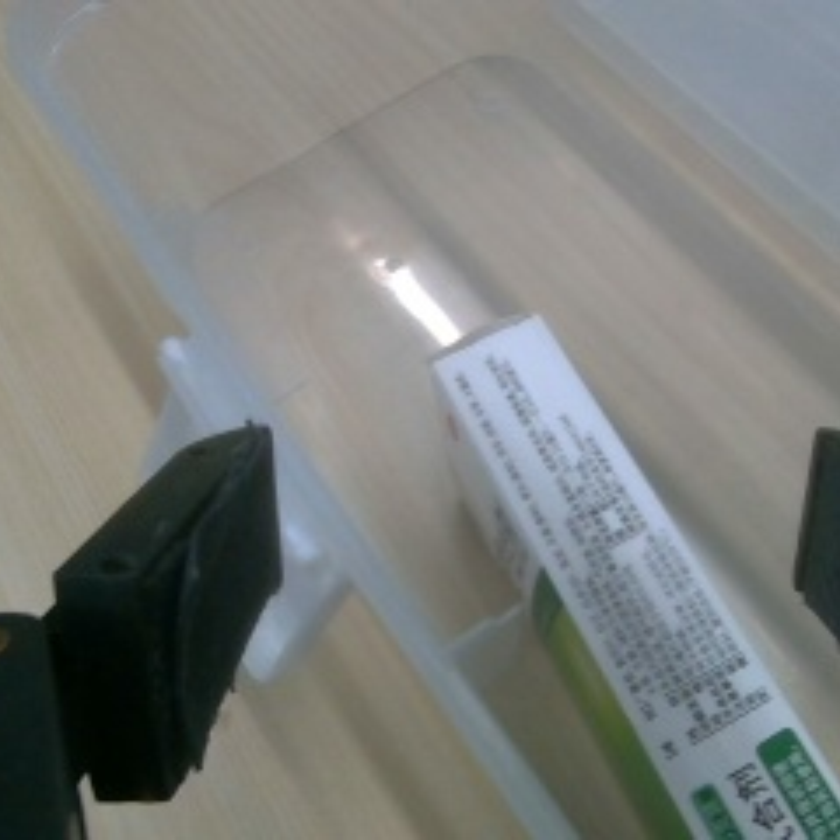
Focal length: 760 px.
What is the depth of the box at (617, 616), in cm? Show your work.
Actual size ≈ 3.3 cm
Endpoints: (558, 653), (698, 566)
Size in the image = sqrt((698 - 558)^2 + (653 - 566)^2) = 165 px
Distance = focal length * actual size / size in the image = 760 * 3.3 / 165 = 15.2 cm
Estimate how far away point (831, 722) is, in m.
0.22
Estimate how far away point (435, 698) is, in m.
0.23
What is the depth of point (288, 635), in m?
0.17
